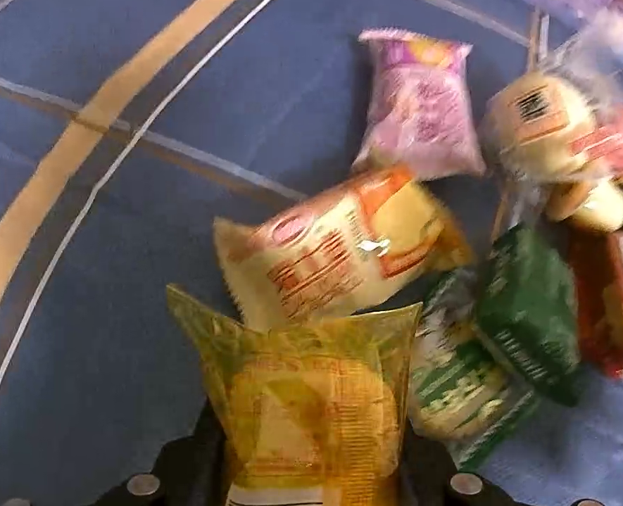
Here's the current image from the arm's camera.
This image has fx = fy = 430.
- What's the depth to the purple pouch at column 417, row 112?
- Around 20.0 centimetres.
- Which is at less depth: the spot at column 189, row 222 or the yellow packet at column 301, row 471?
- The yellow packet at column 301, row 471.
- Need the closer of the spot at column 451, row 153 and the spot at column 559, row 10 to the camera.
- The spot at column 451, row 153.
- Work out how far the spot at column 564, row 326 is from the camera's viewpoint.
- Around 15.6 centimetres.
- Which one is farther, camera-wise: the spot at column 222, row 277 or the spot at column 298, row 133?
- The spot at column 298, row 133.
